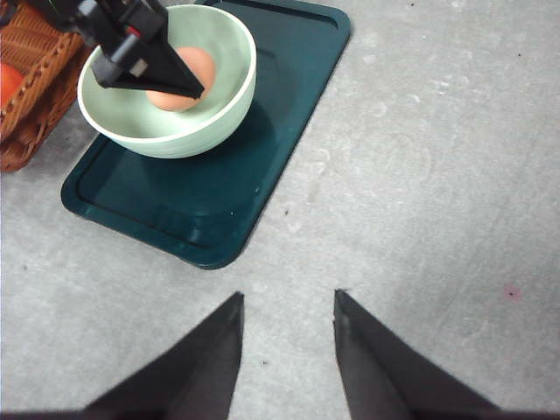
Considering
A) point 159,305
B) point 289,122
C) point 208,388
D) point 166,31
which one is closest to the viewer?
point 208,388

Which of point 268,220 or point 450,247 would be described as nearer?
point 450,247

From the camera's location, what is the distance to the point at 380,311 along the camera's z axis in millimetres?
260

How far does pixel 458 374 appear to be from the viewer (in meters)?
0.24

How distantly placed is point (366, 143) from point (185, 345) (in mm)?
256

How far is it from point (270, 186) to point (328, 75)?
0.12 meters

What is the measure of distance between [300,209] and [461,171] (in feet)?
0.40

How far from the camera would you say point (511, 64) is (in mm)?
332

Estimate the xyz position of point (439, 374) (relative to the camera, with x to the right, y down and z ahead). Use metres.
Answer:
(0.030, 0.032, 0.078)

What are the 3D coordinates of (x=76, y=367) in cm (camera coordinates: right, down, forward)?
(-14.2, 10.7, 26.8)

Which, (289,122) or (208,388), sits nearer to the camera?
(208,388)

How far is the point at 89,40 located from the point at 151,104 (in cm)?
10.2

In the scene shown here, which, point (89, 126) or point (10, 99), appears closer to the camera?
point (10, 99)

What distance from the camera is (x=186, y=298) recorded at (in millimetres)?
279

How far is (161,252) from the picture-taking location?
29.7cm

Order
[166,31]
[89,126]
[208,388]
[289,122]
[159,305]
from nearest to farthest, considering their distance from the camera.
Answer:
[208,388], [166,31], [159,305], [289,122], [89,126]

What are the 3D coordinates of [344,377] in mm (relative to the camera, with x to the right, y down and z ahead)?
(15, 46, 107)

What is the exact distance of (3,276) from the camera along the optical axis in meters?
0.30

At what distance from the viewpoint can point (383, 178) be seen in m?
0.30

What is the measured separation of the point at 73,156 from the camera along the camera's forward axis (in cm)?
34.8

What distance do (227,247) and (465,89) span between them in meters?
0.23

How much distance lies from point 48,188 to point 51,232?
4.3 centimetres

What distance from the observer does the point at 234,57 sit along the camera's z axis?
1.058 ft
